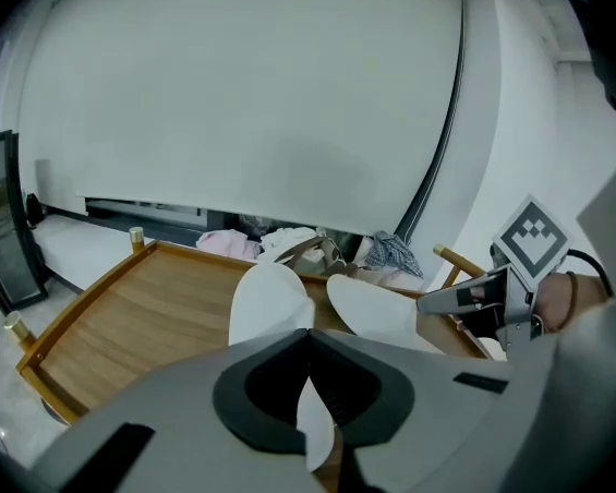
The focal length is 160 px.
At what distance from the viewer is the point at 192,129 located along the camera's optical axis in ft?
1.463

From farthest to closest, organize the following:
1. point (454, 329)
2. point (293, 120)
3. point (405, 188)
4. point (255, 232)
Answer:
point (255, 232), point (405, 188), point (293, 120), point (454, 329)

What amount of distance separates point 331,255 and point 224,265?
0.405 meters

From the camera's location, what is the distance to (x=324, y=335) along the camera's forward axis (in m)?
0.093

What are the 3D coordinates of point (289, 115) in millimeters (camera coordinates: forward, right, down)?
(484, -64, -457)

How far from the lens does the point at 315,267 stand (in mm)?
558

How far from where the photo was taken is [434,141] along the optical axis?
1.895 feet

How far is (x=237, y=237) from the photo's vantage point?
0.663 meters

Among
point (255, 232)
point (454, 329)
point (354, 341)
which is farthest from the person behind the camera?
point (255, 232)

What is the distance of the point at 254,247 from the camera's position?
722mm

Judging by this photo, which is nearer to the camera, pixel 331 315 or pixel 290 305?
pixel 290 305

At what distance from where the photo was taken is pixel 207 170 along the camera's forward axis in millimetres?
526

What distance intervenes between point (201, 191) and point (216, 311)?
1.826 feet

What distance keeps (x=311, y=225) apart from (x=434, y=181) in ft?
2.053

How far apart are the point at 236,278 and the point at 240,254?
408mm

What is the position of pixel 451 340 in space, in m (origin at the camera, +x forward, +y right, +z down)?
(0.233, 0.282, 0.183)

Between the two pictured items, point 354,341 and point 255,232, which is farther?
point 255,232

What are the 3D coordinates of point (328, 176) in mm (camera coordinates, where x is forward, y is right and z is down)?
(615, 81, -276)

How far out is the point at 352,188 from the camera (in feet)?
2.155

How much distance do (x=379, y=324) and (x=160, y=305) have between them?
293mm

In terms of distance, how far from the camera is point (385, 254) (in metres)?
0.666

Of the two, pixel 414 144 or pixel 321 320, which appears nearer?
pixel 321 320

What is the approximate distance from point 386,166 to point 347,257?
55.2 cm
